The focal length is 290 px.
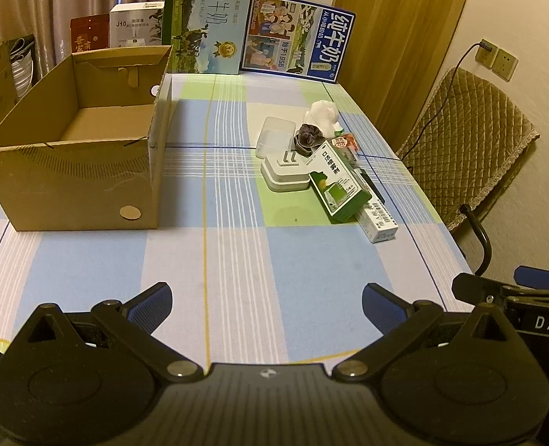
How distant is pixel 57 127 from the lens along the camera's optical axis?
15.03 inches

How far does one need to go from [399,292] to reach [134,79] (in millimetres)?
580

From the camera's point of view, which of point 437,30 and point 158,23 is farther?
point 437,30

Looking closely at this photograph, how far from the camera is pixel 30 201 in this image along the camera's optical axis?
0.24 m

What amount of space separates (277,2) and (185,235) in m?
0.63

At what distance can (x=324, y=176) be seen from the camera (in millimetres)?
412

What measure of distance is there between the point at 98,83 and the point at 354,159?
0.52 m

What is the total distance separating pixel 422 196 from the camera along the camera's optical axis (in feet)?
1.60

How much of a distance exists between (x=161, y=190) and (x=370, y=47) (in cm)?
82.2

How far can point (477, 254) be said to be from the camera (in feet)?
2.70

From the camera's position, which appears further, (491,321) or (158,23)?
(158,23)

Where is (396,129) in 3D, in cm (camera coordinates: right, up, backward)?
(51.3, 38.7, -109.1)

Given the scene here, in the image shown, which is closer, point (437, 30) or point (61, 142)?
point (61, 142)

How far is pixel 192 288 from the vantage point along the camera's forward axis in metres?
0.29

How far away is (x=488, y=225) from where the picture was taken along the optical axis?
78.0cm

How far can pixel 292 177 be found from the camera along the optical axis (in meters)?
0.41

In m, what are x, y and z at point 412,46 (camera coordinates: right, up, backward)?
(0.495, 0.619, -0.804)

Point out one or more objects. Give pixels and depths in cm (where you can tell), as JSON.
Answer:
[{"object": "long white box", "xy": [379, 221], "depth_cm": 37.8}, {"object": "green carton", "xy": [338, 186], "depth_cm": 38.9}, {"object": "clear plastic case", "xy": [275, 135]}, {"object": "white plug adapter", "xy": [285, 170], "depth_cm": 41.4}]
